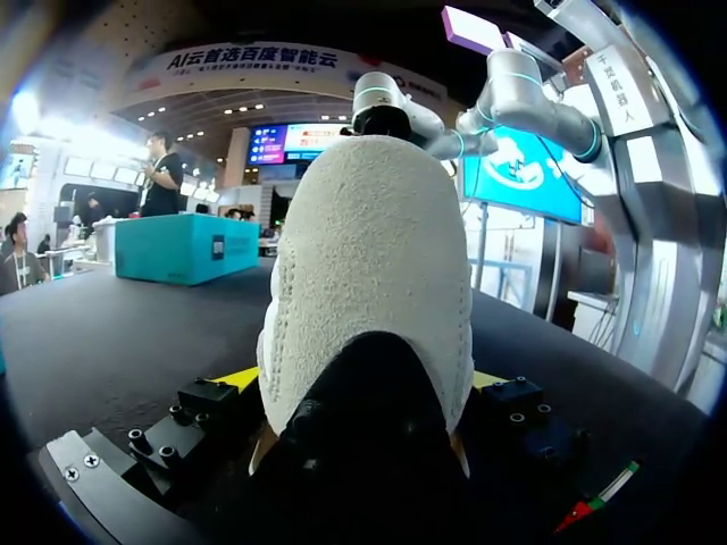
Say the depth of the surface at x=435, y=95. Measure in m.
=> 5.73
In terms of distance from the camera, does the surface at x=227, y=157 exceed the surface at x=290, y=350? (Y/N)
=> Y
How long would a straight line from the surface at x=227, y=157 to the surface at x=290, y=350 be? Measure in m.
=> 7.79
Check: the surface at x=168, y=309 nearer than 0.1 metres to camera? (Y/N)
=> N
